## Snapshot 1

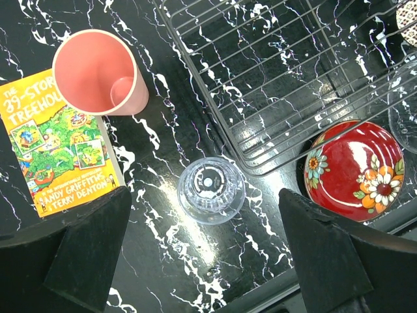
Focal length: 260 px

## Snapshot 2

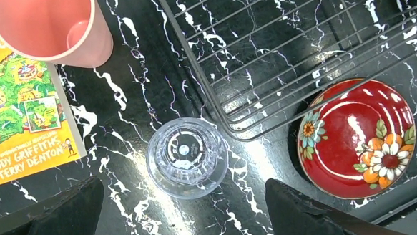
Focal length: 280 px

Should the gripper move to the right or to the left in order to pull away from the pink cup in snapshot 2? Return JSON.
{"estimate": "right"}
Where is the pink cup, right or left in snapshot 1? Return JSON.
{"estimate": "left"}
